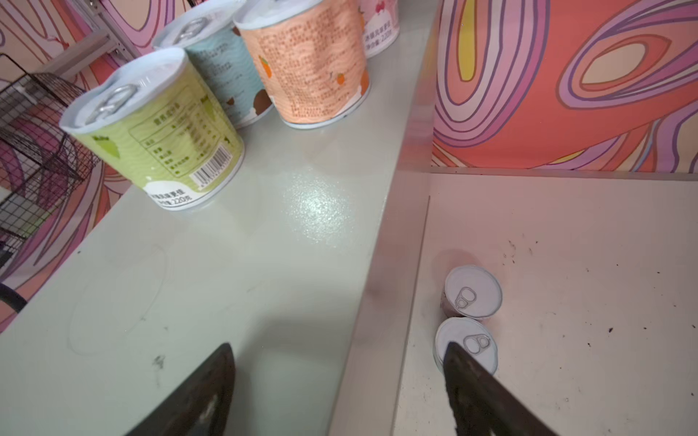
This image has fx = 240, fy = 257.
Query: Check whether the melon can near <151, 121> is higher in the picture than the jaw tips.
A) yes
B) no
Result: A)
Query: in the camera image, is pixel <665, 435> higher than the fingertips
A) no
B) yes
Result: A)
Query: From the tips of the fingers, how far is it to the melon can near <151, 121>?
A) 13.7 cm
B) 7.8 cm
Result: A)
